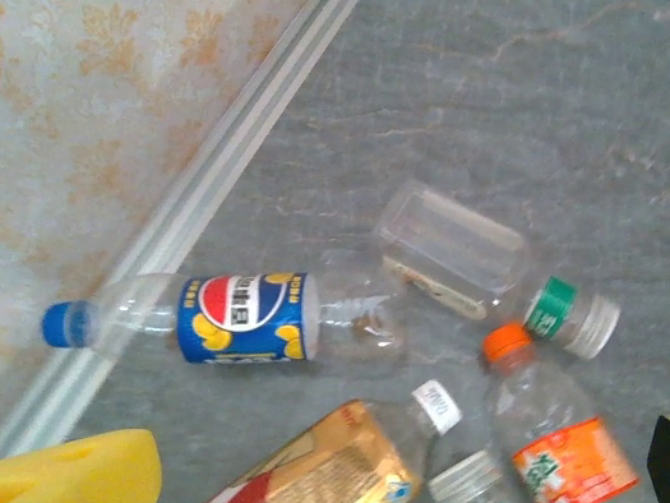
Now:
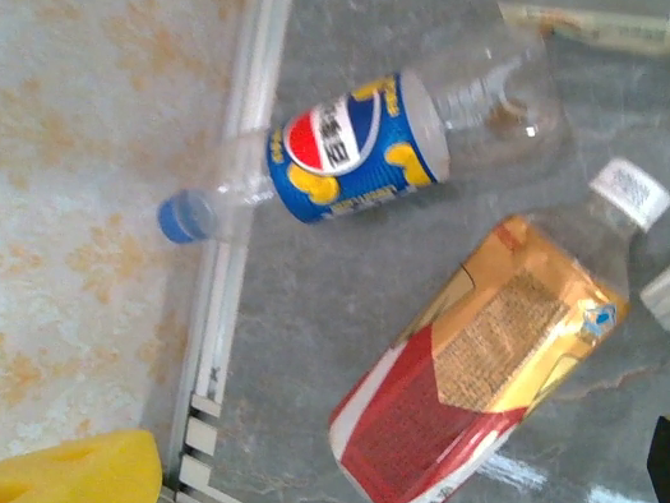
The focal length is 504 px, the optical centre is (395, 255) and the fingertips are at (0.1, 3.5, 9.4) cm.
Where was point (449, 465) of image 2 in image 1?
out of view
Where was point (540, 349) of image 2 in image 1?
out of view
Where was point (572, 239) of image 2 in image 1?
[393, 428]
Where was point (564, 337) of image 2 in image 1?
[371, 502]
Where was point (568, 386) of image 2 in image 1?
out of view
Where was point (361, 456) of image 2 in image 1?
out of view
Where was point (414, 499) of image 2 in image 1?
out of view
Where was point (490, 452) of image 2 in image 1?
out of view
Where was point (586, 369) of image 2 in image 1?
out of view
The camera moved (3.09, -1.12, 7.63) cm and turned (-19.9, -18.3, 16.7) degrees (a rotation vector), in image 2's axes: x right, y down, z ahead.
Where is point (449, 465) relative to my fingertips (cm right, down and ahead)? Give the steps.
Match in image 1: out of view, so can't triangulate
Depth ≈ 21.0 cm
Right of the camera = (x - centre x) * depth / focal length = (449 - 395) * 21.0 / 504 = 2.2 cm
Down from the camera = (y - centre y) * depth / focal length = (465 - 255) * 21.0 / 504 = 8.8 cm
From the fingertips = (right, down, depth) - fingertips = (2.2, 8.8, 21.0) - (0.1, 3.5, 9.4) = (2.1, 5.3, 11.6) cm
Between the fingers? no
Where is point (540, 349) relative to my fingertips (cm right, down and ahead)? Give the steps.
Match in image 1: out of view, so can't triangulate
Depth ≈ 19.5 cm
Right of the camera = (x - centre x) * depth / focal length = (540 - 395) * 19.5 / 504 = 5.6 cm
Down from the camera = (y - centre y) * depth / focal length = (349 - 255) * 19.5 / 504 = 3.6 cm
From the fingertips = (right, down, depth) - fingertips = (5.6, 3.6, 19.5) - (0.1, 3.5, 9.4) = (5.5, 0.1, 10.1) cm
Between the fingers? no
